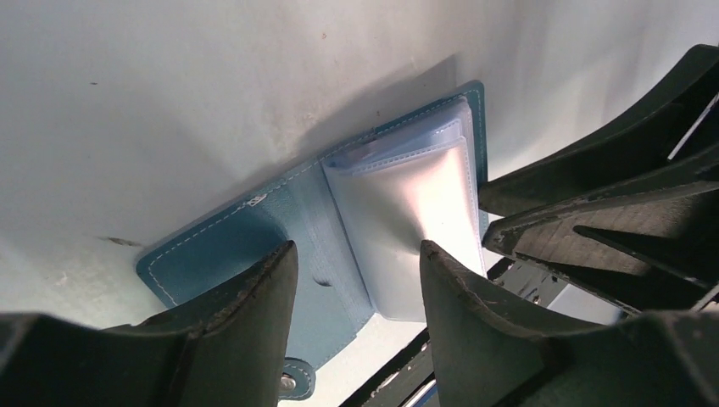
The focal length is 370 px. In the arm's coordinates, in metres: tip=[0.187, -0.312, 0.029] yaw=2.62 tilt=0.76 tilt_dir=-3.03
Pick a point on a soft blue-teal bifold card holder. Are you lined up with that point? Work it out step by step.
Soft blue-teal bifold card holder: at (310, 208)
Going straight down, the gripper lands at: (328, 227)
Gap right in the image: about -0.008 m
Gap up in the image: about 0.013 m
Image right, in the arm's axes = (cos(yaw), sin(yaw)) = (cos(2.62), sin(2.62)) = (-0.867, 0.498)
Image up, in the arm's axes = (-sin(yaw), cos(yaw)) = (-0.498, -0.867)
Move = gap right * image right + gap up * image up = -0.008 * (-0.867, 0.498) + 0.013 * (-0.498, -0.867) = (0.000, -0.015) m
Goal = tip + move = (0.187, -0.312) + (0.000, -0.015) = (0.187, -0.327) m
Distance to move = sqrt(0.000^2 + (-0.015)^2) = 0.015 m
Lined up (within 0.02 m)? 0.015 < 0.02, so yes
